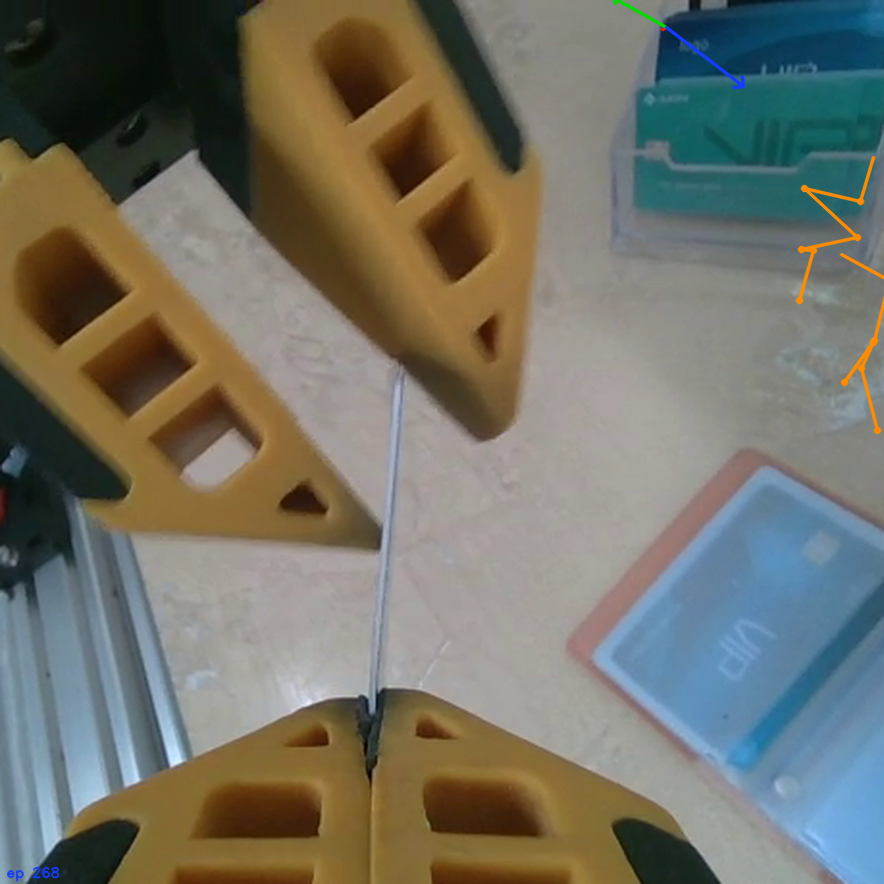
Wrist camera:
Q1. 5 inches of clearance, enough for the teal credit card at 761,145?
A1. yep

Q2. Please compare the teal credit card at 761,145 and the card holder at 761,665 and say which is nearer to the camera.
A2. the card holder

